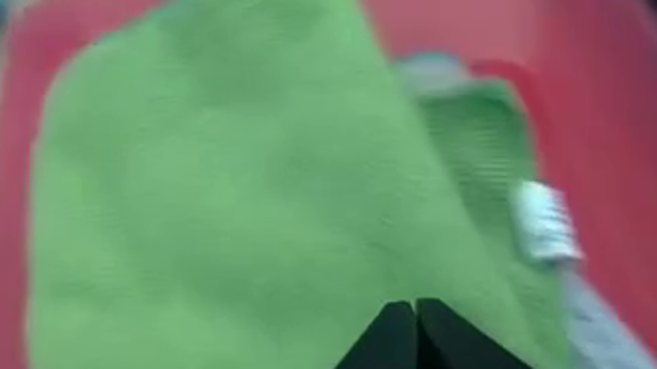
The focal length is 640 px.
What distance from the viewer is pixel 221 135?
0.15 m

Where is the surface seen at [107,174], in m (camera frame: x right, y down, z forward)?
(-0.052, -0.002, 0.152)

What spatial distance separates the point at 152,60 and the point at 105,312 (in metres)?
0.07

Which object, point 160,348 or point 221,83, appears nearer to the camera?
point 160,348

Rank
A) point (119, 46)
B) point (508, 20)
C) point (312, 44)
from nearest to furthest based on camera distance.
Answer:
point (312, 44) < point (119, 46) < point (508, 20)

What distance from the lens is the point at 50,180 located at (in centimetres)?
15.6

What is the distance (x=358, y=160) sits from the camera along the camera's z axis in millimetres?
127

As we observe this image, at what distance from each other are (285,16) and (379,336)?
9.0 cm

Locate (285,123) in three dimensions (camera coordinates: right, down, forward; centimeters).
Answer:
(-0.9, -1.3, 14.0)

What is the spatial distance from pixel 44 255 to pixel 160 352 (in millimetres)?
41

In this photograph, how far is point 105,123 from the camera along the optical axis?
6.29 inches

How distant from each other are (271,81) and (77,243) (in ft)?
0.18

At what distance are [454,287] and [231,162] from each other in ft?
0.19

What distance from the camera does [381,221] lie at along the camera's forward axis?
11.9 centimetres

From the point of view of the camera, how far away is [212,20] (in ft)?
0.53

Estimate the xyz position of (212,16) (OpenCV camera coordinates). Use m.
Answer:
(-0.029, -0.041, 0.161)

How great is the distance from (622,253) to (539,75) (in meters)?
0.08

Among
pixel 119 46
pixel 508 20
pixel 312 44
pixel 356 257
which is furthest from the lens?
pixel 508 20

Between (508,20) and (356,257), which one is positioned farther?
(508,20)

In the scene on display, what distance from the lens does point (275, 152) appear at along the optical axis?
0.451 ft

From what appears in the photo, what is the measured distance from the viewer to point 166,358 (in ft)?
0.40

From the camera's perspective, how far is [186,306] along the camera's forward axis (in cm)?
12.7

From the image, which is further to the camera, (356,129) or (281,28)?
(281,28)
